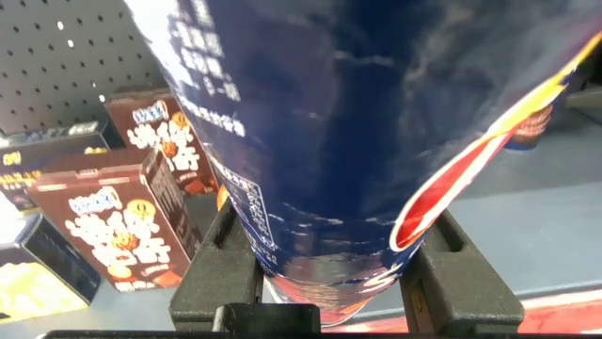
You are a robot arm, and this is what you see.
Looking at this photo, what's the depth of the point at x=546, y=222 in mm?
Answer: 346 mm.
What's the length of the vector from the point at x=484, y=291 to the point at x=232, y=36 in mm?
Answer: Somewhere around 76 mm.
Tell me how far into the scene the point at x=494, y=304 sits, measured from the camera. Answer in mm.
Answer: 69 mm, roughly.
